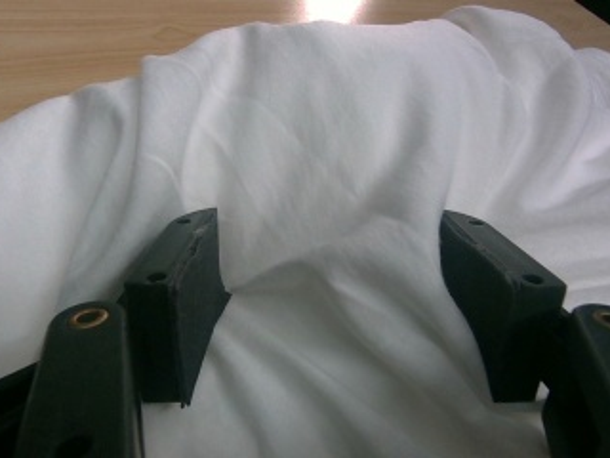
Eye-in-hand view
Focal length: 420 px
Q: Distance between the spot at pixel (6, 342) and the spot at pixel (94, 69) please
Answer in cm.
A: Approximately 12.0 cm.
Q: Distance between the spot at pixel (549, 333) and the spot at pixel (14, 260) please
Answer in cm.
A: Approximately 10.9 cm.
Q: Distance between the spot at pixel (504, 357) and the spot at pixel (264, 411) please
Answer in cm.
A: Approximately 4.7 cm.
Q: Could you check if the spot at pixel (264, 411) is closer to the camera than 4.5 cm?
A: Nope.
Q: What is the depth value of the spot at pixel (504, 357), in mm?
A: Approximately 77 mm.
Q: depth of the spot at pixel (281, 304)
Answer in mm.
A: Approximately 96 mm.
